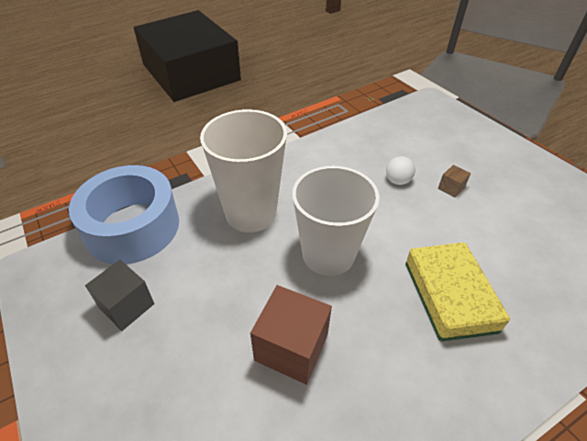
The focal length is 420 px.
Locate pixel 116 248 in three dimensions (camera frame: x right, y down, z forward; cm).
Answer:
(-18.5, 2.9, 42.7)

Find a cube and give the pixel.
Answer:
(120, 294)

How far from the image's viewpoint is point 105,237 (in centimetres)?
41.4

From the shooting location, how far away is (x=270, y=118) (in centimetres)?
44.0

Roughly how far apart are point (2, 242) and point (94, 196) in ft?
0.419

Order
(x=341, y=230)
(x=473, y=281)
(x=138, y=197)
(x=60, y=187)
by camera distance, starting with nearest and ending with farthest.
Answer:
(x=341, y=230) → (x=473, y=281) → (x=138, y=197) → (x=60, y=187)

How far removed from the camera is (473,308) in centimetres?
38.9

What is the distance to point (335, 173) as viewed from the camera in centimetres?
42.2

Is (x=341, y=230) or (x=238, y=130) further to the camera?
(x=238, y=130)

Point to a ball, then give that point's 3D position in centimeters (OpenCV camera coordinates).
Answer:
(400,170), at (12.7, -6.0, 51.3)

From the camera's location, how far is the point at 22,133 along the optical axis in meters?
2.105

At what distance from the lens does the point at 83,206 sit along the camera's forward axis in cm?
44.0

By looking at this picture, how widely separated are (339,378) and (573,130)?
2242 millimetres

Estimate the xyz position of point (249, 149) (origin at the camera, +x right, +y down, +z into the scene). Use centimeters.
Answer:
(-5.0, -8.1, 47.5)

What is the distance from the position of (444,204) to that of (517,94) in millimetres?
1192

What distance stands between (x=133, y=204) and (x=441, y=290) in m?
0.363

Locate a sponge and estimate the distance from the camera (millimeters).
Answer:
(455, 292), 399 millimeters

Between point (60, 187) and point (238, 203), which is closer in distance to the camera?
point (238, 203)

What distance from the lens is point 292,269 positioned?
0.447 m

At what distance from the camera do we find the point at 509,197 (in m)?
0.524
